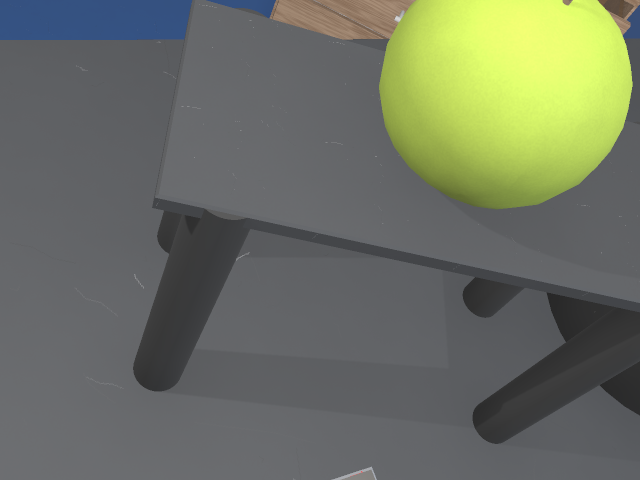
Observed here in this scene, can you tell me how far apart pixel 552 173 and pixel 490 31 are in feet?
0.16

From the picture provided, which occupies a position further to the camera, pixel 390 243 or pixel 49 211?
pixel 49 211

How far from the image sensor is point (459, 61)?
22.8 cm

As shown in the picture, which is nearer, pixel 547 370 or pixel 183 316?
pixel 183 316

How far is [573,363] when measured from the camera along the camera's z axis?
1.129 feet

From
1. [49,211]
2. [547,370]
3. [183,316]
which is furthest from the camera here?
[49,211]

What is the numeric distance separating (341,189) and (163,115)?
0.741 feet

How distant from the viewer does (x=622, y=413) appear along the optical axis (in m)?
0.46

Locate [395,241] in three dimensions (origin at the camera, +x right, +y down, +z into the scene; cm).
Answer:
(2.6, 0.1, 26.3)

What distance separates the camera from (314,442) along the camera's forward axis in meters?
0.38

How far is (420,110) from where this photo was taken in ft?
0.78

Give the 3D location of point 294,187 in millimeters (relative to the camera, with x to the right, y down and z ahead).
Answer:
(-9, -18, 261)

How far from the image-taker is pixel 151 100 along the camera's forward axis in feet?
1.52

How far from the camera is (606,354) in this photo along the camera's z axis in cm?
32.7

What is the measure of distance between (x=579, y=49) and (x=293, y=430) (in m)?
0.24

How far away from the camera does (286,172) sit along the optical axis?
0.26 m

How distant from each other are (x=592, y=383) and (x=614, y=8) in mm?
1369

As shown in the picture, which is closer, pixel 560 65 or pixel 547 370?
pixel 560 65

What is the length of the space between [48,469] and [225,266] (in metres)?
0.14

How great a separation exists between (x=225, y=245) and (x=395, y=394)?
18.7 cm

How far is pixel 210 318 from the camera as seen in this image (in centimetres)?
40.0

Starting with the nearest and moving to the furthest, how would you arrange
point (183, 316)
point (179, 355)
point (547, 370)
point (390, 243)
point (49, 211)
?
point (390, 243) → point (183, 316) → point (179, 355) → point (547, 370) → point (49, 211)

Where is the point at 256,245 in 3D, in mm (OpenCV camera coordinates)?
(-36, 3, 433)
